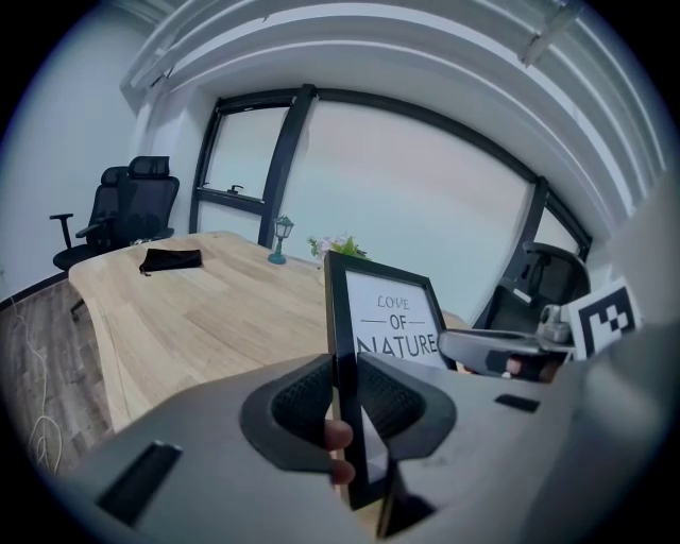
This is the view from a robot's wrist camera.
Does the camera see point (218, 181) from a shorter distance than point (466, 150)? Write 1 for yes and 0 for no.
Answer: 0
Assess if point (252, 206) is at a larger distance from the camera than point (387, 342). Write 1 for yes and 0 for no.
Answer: 1
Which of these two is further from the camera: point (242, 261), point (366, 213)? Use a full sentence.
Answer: Of point (242, 261) and point (366, 213), the more distant from the viewpoint is point (366, 213).
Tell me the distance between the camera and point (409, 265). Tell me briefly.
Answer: Point (409, 265) has a depth from the camera of 96.8 cm.
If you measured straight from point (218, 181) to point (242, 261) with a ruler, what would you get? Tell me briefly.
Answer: Going straight from point (218, 181) to point (242, 261) covers 115.4 cm.
